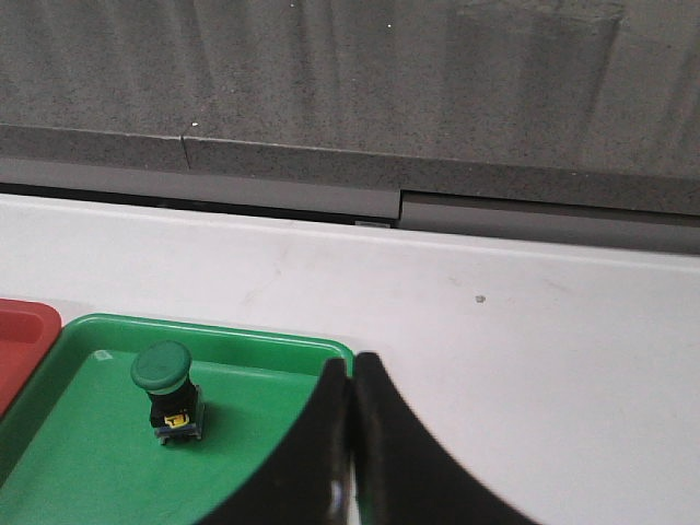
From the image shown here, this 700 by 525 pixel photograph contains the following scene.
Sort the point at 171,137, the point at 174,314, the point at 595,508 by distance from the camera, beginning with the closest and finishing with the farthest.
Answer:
the point at 595,508
the point at 174,314
the point at 171,137

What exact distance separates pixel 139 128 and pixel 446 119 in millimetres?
321

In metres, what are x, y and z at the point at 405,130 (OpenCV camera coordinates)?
(0.061, -0.123, 0.558)

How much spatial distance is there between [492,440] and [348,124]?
337mm

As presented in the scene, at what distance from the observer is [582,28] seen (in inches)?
30.49

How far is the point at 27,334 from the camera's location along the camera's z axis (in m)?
0.46

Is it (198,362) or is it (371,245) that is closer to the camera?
(198,362)

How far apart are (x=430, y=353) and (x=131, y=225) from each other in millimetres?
355

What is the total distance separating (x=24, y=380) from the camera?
1.324 feet

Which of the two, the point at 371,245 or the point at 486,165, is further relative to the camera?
the point at 371,245

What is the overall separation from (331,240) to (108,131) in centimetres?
25.3

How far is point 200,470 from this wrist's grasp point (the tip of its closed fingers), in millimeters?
314

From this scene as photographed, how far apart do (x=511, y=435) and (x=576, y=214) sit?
0.25 metres

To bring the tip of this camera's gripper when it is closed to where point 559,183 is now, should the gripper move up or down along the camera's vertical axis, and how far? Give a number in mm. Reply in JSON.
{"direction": "up", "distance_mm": 95}

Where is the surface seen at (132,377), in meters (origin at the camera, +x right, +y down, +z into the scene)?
(-0.139, 0.083, 0.353)

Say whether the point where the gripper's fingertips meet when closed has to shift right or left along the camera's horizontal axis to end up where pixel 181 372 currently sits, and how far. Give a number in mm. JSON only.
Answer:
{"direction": "left", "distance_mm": 112}

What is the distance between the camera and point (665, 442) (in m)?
0.40

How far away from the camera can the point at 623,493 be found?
37.4cm

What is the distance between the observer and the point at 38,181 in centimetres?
62.6

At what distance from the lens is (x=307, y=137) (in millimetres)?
548

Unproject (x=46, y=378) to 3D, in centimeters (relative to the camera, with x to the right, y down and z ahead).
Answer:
(-23.2, 10.0, 41.9)

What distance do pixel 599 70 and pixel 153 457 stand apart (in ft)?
2.12

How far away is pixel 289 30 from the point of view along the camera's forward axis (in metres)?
0.77

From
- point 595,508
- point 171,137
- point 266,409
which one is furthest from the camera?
point 171,137

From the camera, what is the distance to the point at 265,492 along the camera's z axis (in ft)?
0.22

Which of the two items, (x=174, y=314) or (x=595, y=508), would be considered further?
(x=174, y=314)

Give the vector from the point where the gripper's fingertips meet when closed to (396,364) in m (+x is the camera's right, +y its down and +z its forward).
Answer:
(0.039, 0.065, 0.338)
